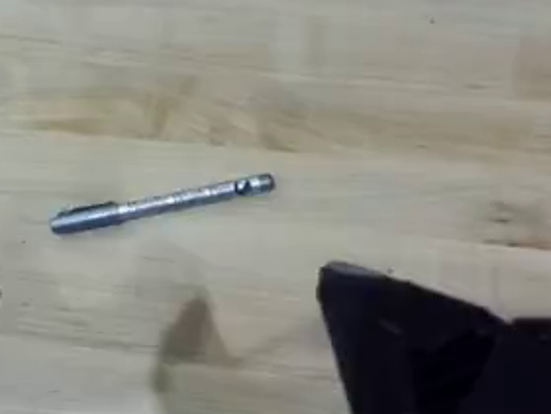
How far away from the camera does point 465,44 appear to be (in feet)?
1.555

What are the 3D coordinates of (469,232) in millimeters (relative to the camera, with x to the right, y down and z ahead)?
(112, 16, 451)

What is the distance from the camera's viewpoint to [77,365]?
0.428 metres

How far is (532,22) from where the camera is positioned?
1.567 feet

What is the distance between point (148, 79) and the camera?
46.5cm

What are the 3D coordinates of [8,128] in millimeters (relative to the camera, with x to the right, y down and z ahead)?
(-176, -53, 456)

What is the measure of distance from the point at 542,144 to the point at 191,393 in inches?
10.11

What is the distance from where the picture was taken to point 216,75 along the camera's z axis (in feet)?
1.530

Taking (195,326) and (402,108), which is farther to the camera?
(402,108)

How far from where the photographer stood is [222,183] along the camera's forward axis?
44.7cm

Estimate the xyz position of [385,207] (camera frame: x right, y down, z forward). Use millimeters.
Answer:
(64, 0, 453)

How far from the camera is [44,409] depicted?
0.422m

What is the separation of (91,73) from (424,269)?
24.4cm

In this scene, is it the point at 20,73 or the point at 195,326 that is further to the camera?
the point at 20,73

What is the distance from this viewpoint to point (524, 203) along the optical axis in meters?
0.455

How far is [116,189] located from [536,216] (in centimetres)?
25.2

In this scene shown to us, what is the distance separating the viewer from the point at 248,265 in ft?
1.454

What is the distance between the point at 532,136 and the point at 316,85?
13.1 centimetres

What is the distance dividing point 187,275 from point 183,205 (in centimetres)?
4.4

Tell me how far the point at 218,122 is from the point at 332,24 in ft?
0.314
